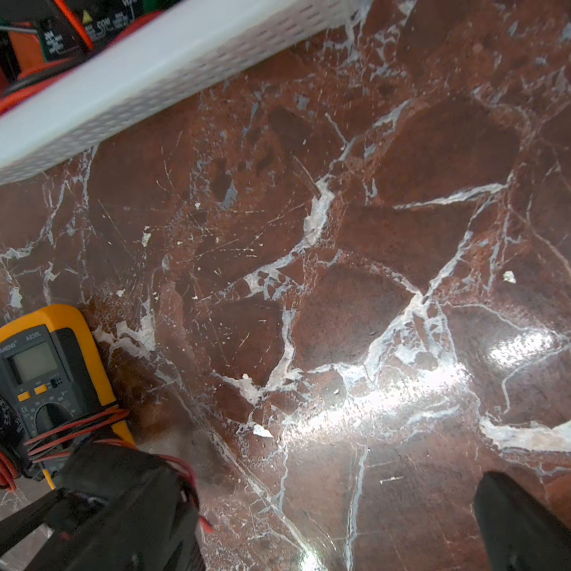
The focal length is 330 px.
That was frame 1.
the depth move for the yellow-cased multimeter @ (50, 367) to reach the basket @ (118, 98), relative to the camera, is closer
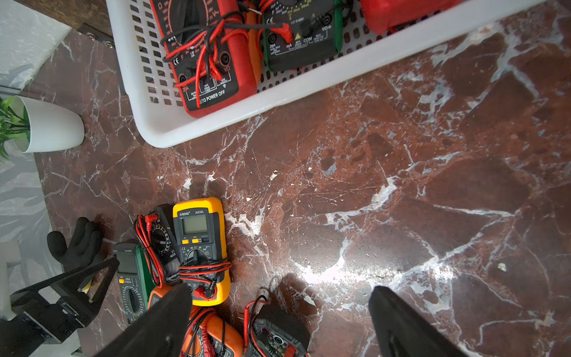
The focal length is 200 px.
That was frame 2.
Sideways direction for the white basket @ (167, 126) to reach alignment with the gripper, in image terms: right.
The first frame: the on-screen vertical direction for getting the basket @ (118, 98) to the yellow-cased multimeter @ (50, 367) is down
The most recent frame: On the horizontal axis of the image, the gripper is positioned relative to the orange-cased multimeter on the right.
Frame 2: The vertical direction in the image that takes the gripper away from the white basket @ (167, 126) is down.
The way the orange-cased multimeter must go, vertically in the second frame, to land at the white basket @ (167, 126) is up.
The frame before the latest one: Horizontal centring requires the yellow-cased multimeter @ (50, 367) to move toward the right.
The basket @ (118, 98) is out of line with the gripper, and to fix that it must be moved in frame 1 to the right.
